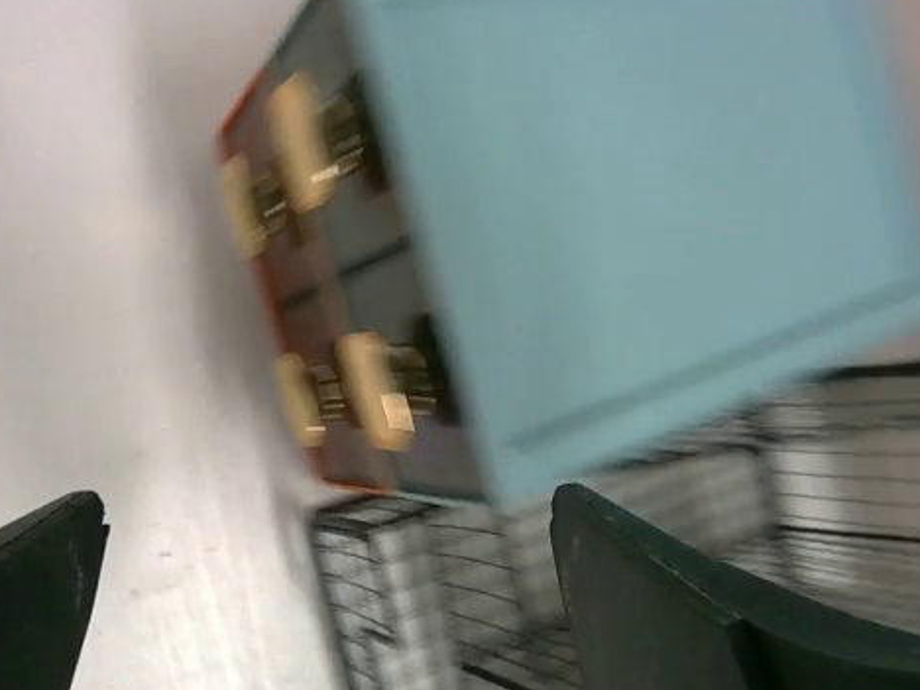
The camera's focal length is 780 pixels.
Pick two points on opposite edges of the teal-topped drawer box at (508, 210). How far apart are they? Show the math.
True span ≈ 27.0 cm
Opposite edges: (257, 268), (903, 120)
Apparent span = √((903 − 257)² + (268 − 120)²) = 663 px
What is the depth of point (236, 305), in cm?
34.9
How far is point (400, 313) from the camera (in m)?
0.240
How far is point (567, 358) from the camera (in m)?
0.240
